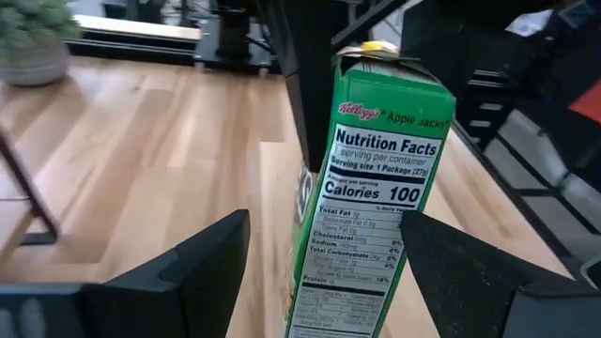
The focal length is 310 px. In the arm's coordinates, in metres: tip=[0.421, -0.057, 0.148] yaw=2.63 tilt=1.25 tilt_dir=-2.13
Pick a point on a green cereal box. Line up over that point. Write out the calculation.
Green cereal box: pixel (392, 104)
Going straight down, the gripper lands at: (330, 224)
Offset right in the image ≈ 0.012 m
Offset up in the image ≈ 0.011 m
Image right, in the arm's axes = (cos(yaw), sin(yaw)) = (cos(2.63), sin(2.63)) = (-0.872, 0.490)
Image up, in the arm's axes = (-sin(yaw), cos(yaw)) = (-0.490, -0.872)
Move = offset right * image right + offset up * image up = 0.012 * (-0.872, 0.490) + 0.011 * (-0.490, -0.872) = (-0.016, -0.004) m
New position = tip + move = (0.421, -0.057) + (-0.016, -0.004) = (0.405, -0.061) m
Length of the move = sqrt((-0.016)^2 + (-0.004)^2) = 0.016 m
Lined up to begin with (within 0.02 m)? 0.016 < 0.02, so yes
